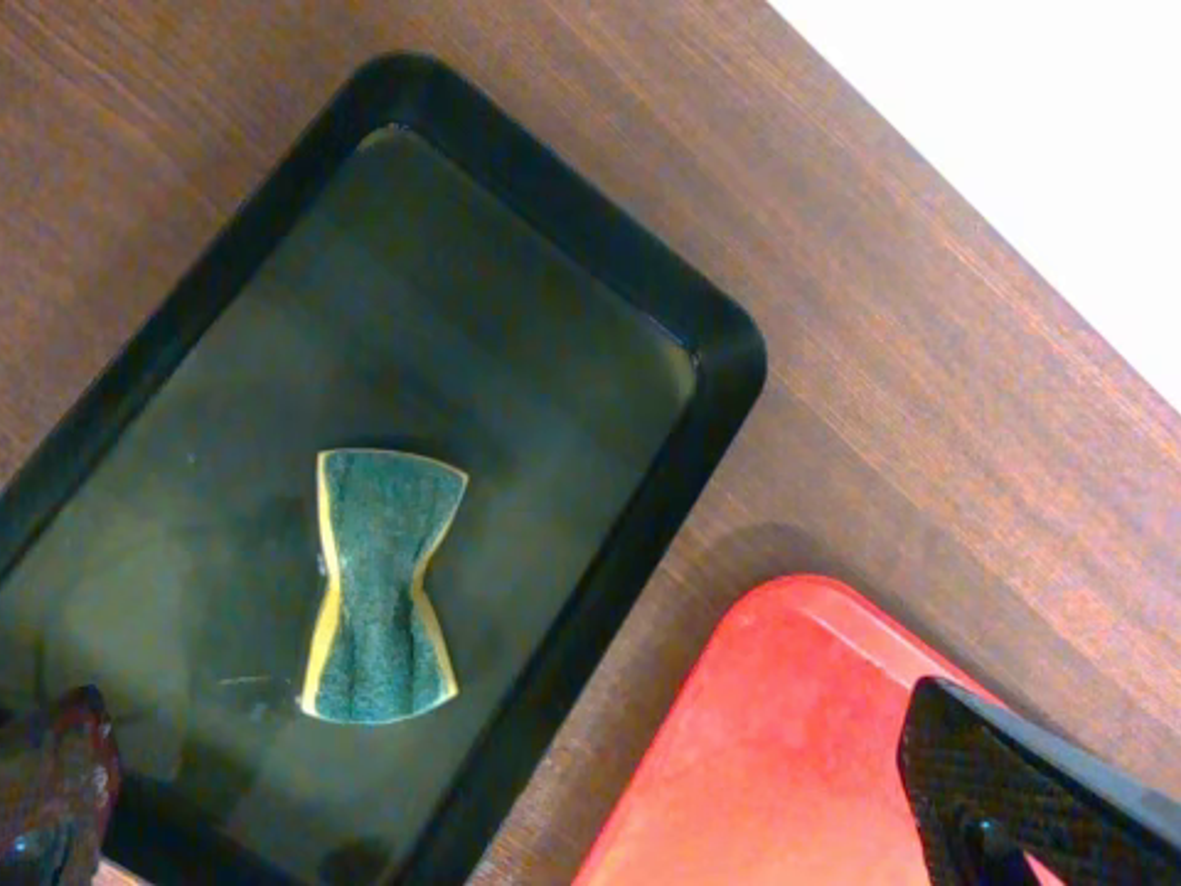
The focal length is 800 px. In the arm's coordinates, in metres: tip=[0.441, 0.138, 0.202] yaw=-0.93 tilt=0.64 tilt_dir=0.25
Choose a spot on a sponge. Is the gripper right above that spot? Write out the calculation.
Sponge: pixel (377, 675)
Where the gripper would land: (360, 609)
Error right in the image ≈ 0.007 m
Error up in the image ≈ -0.021 m
Image right, in the arm's axes = (cos(yaw), sin(yaw)) = (cos(-0.93), sin(-0.93)) = (0.598, -0.802)
Image up, in the arm's axes = (-sin(yaw), cos(yaw)) = (0.802, 0.598)
Move = error right × image right + error up × image up = 0.007 × (0.598, -0.802) + (-0.021) × (0.802, 0.598) = (-0.013, -0.018) m
New position = tip + move = (0.441, 0.138) + (-0.013, -0.018) = (0.428, 0.120) m
Length of the move = √((-0.013)² + (-0.018)²) = 0.022 m
Lined up (within 0.02 m)? 0.022 ≥ 0.02, so no
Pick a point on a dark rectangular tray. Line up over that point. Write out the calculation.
Dark rectangular tray: pixel (431, 308)
Where the gripper would land: (360, 609)
Error right in the image ≈ 0.027 m
Error up in the image ≈ 0.115 m
Image right, in the arm's axes = (cos(yaw), sin(yaw)) = (cos(-0.93), sin(-0.93)) = (0.598, -0.802)
Image up, in the arm's axes = (-sin(yaw), cos(yaw)) = (0.802, 0.598)
Move = error right × image right + error up × image up = 0.027 × (0.598, -0.802) + 0.115 × (0.802, 0.598) = (0.108, 0.047) m
New position = tip + move = (0.441, 0.138) + (0.108, 0.047) = (0.549, 0.185) m
Length of the move = √(0.108² + 0.047²) = 0.118 m
Lined up to begin with (within 0.02 m)? 0.118 ≥ 0.02, so no
